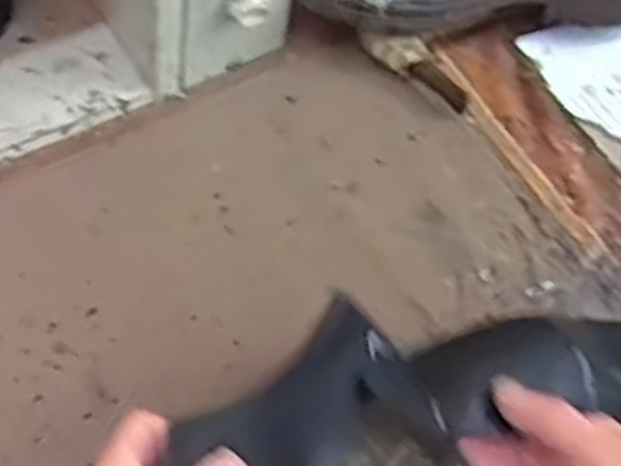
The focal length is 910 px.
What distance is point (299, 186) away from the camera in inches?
24.11

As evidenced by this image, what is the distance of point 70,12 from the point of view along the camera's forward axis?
652 millimetres

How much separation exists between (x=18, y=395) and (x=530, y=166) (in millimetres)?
369

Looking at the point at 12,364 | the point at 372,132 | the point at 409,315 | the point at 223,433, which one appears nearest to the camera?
the point at 223,433

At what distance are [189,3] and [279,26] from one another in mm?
93

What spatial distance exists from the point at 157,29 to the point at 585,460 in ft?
1.149

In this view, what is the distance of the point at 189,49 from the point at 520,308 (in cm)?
26.9

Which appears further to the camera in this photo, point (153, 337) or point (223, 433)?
point (153, 337)

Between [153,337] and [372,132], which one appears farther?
[372,132]

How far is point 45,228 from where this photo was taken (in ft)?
1.865

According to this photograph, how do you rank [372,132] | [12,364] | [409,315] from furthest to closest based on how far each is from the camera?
[372,132]
[409,315]
[12,364]

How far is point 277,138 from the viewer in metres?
0.632

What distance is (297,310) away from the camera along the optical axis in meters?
0.563

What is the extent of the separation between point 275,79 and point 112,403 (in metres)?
0.264

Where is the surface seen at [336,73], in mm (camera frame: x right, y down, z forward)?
(15, -115, 672)

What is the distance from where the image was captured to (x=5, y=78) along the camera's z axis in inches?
24.21

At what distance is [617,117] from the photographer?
2.215 ft

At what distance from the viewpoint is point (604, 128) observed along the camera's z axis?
2.179 ft

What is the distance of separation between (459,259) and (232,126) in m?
0.176

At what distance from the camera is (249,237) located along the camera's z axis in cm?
58.8

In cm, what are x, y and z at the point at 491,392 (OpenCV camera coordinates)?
(9.0, 8.2, 48.9)

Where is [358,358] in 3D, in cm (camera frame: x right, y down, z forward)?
(2.4, 6.9, 50.9)

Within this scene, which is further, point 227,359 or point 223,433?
point 227,359
